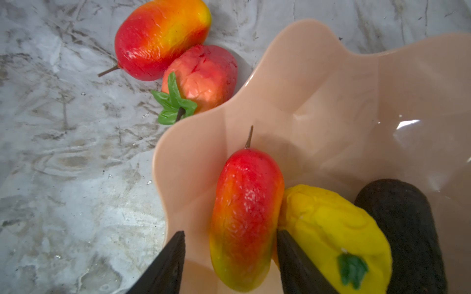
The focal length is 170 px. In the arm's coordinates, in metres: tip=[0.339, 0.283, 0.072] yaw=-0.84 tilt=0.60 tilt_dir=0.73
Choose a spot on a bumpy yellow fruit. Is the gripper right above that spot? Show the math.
Bumpy yellow fruit: at (331, 228)
Spot straight below the gripper: (233, 240)
Offset right in the image ≈ 0.051 m
Offset up in the image ≈ 0.009 m
Image right, in the arm's axes = (cos(yaw), sin(yaw)) = (cos(-0.84), sin(-0.84)) = (0.667, -0.745)
Image up, in the arm's axes = (-sin(yaw), cos(yaw)) = (0.745, 0.667)
Move = offset right × image right + offset up × image up = 0.051 × (0.667, -0.745) + 0.009 × (0.745, 0.667) = (0.041, -0.032) m
Goal = tip + move = (0.339, 0.283) + (0.041, -0.032) = (0.380, 0.251) m
Distance to move = √(0.041² + (-0.032)²) = 0.052 m
Lined up (within 0.02 m)? 0.052 ≥ 0.02, so no
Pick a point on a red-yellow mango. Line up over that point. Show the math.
Red-yellow mango: at (246, 216)
Spot straight below the gripper: (233, 240)
Offset right in the image ≈ 0.006 m
Offset up in the image ≈ 0.015 m
Image right, in the arm's axes = (cos(yaw), sin(yaw)) = (cos(-0.84), sin(-0.84)) = (0.667, -0.745)
Image up, in the arm's axes = (-sin(yaw), cos(yaw)) = (0.745, 0.667)
Move = offset right × image right + offset up × image up = 0.006 × (0.667, -0.745) + 0.015 × (0.745, 0.667) = (0.015, 0.006) m
Goal = tip + move = (0.339, 0.283) + (0.015, 0.006) = (0.354, 0.289) m
Distance to move = √(0.015² + 0.006²) = 0.016 m
Lined up already (within 0.02 m)? 0.016 < 0.02, so yes
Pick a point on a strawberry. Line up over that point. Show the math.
Strawberry: at (204, 76)
Spot straight below the gripper: (233, 240)
Offset right in the image ≈ -0.021 m
Offset up in the image ≈ 0.097 m
Image right, in the arm's axes = (cos(yaw), sin(yaw)) = (cos(-0.84), sin(-0.84)) = (0.667, -0.745)
Image up, in the arm's axes = (-sin(yaw), cos(yaw)) = (0.745, 0.667)
Move = offset right × image right + offset up × image up = -0.021 × (0.667, -0.745) + 0.097 × (0.745, 0.667) = (0.058, 0.080) m
Goal = tip + move = (0.339, 0.283) + (0.058, 0.080) = (0.397, 0.363) m
Distance to move = √(0.058² + 0.080²) = 0.099 m
Lined up already (within 0.02 m)? 0.099 ≥ 0.02, so no
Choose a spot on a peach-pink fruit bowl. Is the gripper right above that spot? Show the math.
Peach-pink fruit bowl: at (318, 88)
Spot straight below the gripper: (233, 240)
Offset right in the image ≈ 0.060 m
Offset up in the image ≈ 0.093 m
Image right, in the arm's axes = (cos(yaw), sin(yaw)) = (cos(-0.84), sin(-0.84)) = (0.667, -0.745)
Image up, in the arm's axes = (-sin(yaw), cos(yaw)) = (0.745, 0.667)
Move = offset right × image right + offset up × image up = 0.060 × (0.667, -0.745) + 0.093 × (0.745, 0.667) = (0.109, 0.017) m
Goal = tip + move = (0.339, 0.283) + (0.109, 0.017) = (0.448, 0.300) m
Distance to move = √(0.109² + 0.017²) = 0.110 m
Lined up (within 0.02 m)? 0.110 ≥ 0.02, so no
